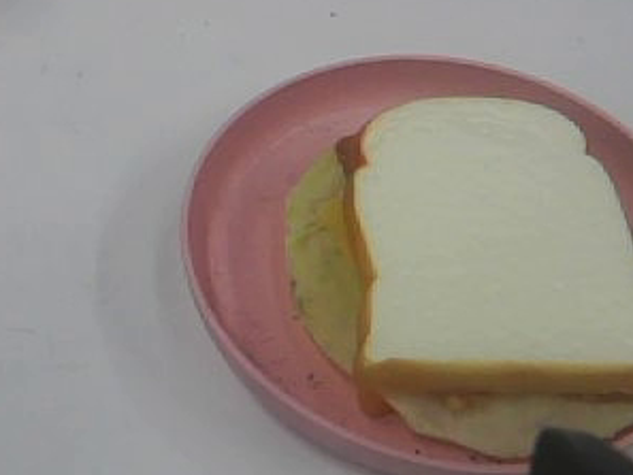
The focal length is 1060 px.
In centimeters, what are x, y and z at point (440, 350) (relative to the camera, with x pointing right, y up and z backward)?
(4.1, -3.8, -36.2)

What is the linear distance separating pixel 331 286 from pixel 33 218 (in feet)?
0.448

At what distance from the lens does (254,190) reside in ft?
1.484

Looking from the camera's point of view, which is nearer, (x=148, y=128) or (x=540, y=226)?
(x=540, y=226)

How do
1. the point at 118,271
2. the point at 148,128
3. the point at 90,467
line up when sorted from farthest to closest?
the point at 148,128 → the point at 118,271 → the point at 90,467

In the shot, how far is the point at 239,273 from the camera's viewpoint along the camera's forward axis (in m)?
0.426

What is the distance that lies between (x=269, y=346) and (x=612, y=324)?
0.401 ft

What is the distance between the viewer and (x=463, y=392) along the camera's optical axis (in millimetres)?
376

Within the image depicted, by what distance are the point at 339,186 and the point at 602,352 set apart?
11.8cm

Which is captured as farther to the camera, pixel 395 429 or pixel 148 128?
pixel 148 128

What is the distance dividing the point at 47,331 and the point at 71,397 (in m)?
0.032

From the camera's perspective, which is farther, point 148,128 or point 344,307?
point 148,128

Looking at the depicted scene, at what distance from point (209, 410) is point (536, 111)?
17.8cm

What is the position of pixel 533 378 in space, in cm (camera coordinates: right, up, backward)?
(7.2, -4.7, -36.8)

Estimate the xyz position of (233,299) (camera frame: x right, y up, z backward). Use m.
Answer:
(-0.033, -0.024, -0.418)

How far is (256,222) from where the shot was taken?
444mm

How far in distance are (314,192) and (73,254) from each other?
104 mm

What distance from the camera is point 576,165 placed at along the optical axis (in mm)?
423

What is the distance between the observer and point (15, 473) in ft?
1.214

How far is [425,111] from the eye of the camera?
436mm

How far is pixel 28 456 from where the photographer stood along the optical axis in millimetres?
375

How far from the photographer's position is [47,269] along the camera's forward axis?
1.414ft

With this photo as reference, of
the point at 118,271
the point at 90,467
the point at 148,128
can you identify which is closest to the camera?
the point at 90,467
